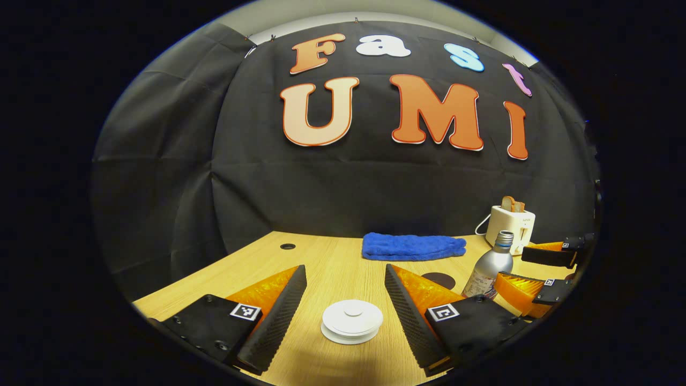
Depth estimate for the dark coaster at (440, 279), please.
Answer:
I'd say 33.6 cm.
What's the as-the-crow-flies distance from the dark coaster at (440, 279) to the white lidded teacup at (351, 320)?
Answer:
Roughly 29.2 cm in a straight line.
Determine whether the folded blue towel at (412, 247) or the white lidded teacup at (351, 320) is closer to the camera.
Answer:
Should be the white lidded teacup.
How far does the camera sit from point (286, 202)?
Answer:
Around 67.8 cm.
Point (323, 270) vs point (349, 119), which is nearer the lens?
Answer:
That's point (323, 270).
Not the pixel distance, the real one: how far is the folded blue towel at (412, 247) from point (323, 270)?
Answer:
Estimated: 29.6 cm.
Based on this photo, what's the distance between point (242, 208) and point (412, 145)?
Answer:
Roughly 74.4 cm in a straight line.
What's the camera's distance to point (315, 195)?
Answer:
It's 65.3 cm away.
